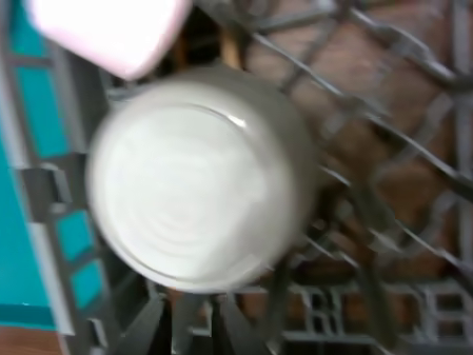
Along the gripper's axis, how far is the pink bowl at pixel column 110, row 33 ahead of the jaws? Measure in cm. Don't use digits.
nine centimetres

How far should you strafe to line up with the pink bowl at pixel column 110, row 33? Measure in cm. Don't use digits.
three centimetres to the left

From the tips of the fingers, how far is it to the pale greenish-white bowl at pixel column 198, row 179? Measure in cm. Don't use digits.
seven centimetres

